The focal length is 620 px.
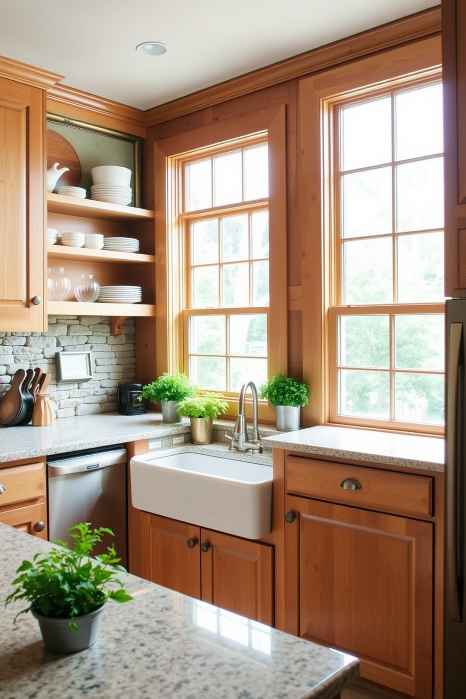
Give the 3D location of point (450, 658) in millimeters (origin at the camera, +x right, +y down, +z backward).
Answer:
(699, 991, -1986)

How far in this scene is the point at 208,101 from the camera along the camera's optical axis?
3.52 meters

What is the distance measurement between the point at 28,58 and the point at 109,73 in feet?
1.34

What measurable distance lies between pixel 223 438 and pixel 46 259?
1321mm

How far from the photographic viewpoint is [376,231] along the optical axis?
2.95 metres

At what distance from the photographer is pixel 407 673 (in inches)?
87.7

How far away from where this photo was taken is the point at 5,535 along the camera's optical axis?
1456 millimetres

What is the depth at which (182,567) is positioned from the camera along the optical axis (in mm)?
2805

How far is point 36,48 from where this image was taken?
9.78 feet

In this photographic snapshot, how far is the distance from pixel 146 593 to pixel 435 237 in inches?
84.5

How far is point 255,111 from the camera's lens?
10.9 ft

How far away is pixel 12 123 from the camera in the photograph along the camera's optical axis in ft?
9.93

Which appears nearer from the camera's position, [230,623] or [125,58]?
[230,623]

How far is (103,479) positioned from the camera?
2959 millimetres

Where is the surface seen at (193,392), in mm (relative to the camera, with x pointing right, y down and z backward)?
(-219, 240, -3459)

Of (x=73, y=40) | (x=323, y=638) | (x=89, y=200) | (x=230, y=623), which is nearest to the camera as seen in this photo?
(x=230, y=623)

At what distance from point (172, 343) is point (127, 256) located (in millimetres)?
594

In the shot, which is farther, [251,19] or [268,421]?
[268,421]

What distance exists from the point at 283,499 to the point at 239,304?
1.33 metres

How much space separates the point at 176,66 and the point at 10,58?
823 millimetres

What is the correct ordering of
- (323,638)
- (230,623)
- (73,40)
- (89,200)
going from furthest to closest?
(89,200)
(73,40)
(323,638)
(230,623)

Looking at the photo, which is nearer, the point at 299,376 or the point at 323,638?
the point at 323,638

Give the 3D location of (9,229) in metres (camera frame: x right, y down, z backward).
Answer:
(-1.09, -0.59, -3.02)
